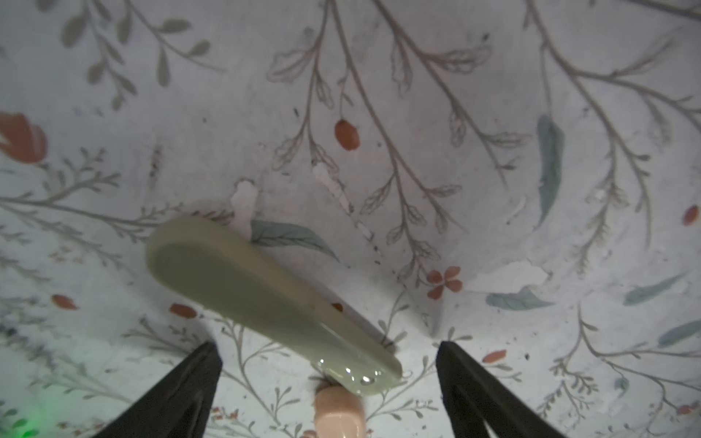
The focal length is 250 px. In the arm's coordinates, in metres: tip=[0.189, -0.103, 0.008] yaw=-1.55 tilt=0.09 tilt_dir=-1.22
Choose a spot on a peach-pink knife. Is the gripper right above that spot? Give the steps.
Peach-pink knife: pixel (340, 413)
Spot straight below the gripper: (333, 356)
Gap right in the picture ≈ 0.002 m
Gap up in the picture ≈ -0.026 m
Picture right, in the arm's axes = (cos(yaw), sin(yaw)) = (cos(-1.55), sin(-1.55)) = (0.021, -1.000)
Picture up, in the arm's axes = (-sin(yaw), cos(yaw)) = (1.000, 0.021)
Move = gap right × picture right + gap up × picture up = 0.002 × (0.021, -1.000) + (-0.026) × (1.000, 0.021) = (-0.026, -0.003) m
Goal = tip + move = (0.189, -0.103) + (-0.026, -0.003) = (0.163, -0.106) m
Length of the move = √((-0.026)² + (-0.003)²) = 0.026 m
Lined up (within 0.02 m)? 0.026 ≥ 0.02, so no
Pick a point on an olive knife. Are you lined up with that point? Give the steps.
Olive knife: pixel (265, 296)
Spot straight below the gripper: (333, 356)
Gap right in the picture ≈ -0.021 m
Gap up in the picture ≈ 0.033 m
Picture right, in the arm's axes = (cos(yaw), sin(yaw)) = (cos(-1.55), sin(-1.55)) = (0.021, -1.000)
Picture up, in the arm's axes = (-sin(yaw), cos(yaw)) = (1.000, 0.021)
Move = gap right × picture right + gap up × picture up = -0.021 × (0.021, -1.000) + 0.033 × (1.000, 0.021) = (0.033, 0.022) m
Goal = tip + move = (0.189, -0.103) + (0.033, 0.022) = (0.222, -0.081) m
Length of the move = √(0.033² + 0.022²) = 0.040 m
Lined up (within 0.02 m)? 0.040 ≥ 0.02, so no
